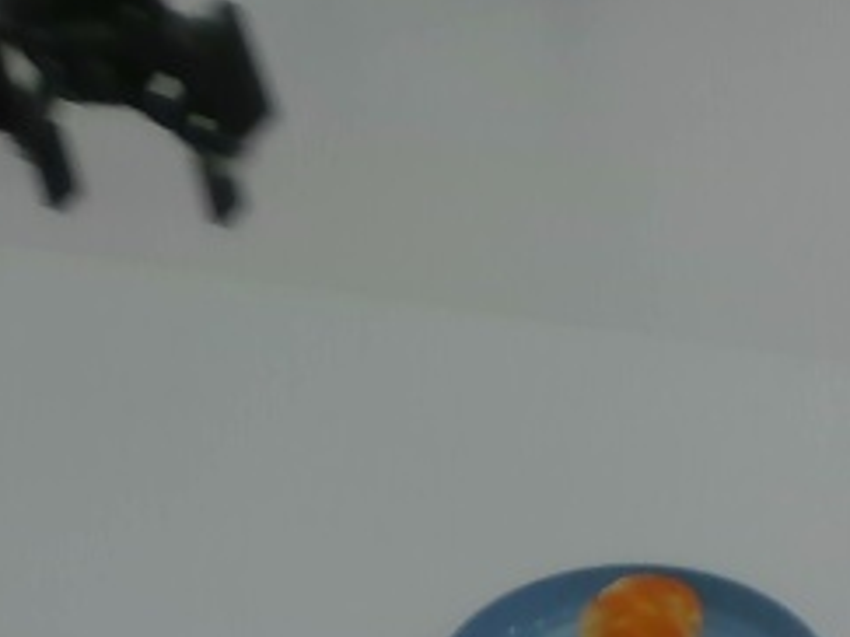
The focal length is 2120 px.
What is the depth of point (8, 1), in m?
0.885
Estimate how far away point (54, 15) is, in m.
0.880
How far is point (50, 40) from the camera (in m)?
0.923
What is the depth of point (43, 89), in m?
0.937
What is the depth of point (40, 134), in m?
0.976
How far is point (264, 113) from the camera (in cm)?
91.8
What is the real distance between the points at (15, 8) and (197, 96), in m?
0.092
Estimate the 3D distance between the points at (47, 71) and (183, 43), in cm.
6.7
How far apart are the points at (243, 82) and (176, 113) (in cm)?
3.3
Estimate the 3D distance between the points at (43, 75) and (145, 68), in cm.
4.9
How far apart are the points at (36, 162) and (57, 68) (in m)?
0.069
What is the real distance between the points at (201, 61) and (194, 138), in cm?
4.2
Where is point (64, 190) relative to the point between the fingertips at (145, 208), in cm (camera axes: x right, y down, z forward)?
-3.9, -1.0, 1.7
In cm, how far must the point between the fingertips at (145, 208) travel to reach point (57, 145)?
5.1
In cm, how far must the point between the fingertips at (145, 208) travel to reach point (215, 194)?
5.4
